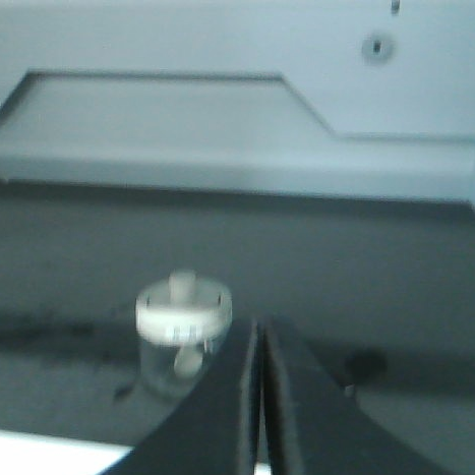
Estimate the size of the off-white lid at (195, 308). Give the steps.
Physical size ≈ 7.8 cm
Endpoints: (136, 308), (231, 308)
Size in the image = 231 - 136 = 95 px
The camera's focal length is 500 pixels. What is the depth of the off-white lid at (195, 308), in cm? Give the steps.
Depth = focal length × physical size / size in the image = 500 × 7.8 / 95 = 41.1 cm
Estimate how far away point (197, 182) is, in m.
1.07
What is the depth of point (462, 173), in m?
0.97
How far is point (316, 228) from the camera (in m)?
0.84
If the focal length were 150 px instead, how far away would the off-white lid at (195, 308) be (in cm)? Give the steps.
Depth = focal length × physical size / size in the image = 150 × 7.8 / 95 = 12.3 cm
